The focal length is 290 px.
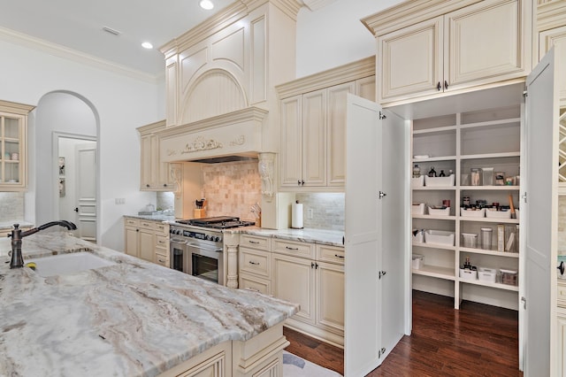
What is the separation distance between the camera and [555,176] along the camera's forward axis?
4.83 feet

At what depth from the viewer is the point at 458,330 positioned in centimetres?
294

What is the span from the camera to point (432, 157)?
3779mm

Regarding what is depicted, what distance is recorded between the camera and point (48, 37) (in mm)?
4293

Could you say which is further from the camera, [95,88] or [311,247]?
[95,88]

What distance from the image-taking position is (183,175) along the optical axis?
466 centimetres

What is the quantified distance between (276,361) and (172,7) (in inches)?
158

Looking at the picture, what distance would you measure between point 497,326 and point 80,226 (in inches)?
286

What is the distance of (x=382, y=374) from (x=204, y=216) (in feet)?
10.8

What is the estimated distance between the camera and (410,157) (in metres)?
2.90

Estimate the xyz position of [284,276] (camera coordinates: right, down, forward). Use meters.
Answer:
(0.01, 0.89, 2.97)

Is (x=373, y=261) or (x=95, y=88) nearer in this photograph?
(x=373, y=261)

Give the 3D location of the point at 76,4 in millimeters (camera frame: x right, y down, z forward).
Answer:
(-2491, -2213, 3555)

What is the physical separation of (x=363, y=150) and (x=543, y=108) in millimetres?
1033

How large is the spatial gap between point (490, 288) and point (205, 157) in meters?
3.89

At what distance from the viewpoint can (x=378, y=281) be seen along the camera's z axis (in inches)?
93.4

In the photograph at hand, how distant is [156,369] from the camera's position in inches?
29.6

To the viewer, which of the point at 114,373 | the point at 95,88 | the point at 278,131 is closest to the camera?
the point at 114,373

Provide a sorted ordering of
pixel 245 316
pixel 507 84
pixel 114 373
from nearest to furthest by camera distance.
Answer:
pixel 114 373 → pixel 245 316 → pixel 507 84

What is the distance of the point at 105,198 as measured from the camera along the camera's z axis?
16.7 feet

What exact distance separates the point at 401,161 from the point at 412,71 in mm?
869

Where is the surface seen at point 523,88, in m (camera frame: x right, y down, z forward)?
(1.58, -0.65, 1.93)

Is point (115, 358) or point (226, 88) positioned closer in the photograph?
point (115, 358)
